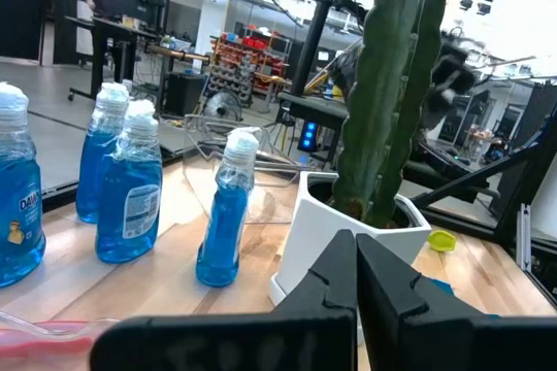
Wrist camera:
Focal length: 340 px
Input: Is the x-value of the blue bottle near (126, 235) larger than that of the white cap near (240, 148) in the image?
Output: no
Input: Suppose the blue bottle near (126, 235) was accidentally set down in the white cap near (240, 148)'s spot. To return it, should it go right or left in this view?
Output: left
